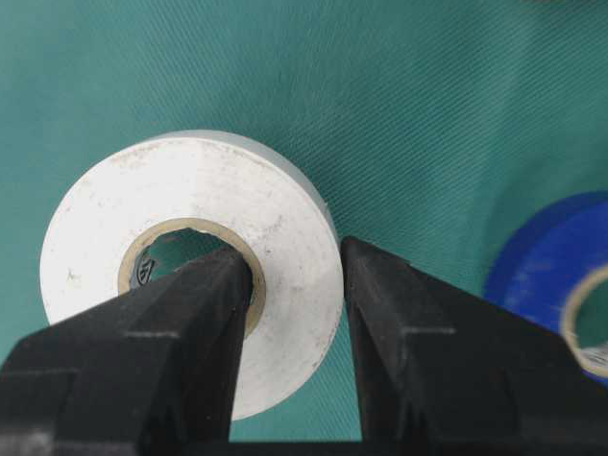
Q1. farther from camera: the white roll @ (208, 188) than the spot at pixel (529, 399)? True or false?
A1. true

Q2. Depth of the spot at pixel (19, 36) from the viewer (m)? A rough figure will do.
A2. Around 0.18m.

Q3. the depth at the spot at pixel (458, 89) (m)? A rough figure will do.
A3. I'd say 0.19m.

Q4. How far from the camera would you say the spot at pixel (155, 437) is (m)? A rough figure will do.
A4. Depth: 0.08m.

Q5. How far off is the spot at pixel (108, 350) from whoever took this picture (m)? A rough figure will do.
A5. The depth is 0.09m.

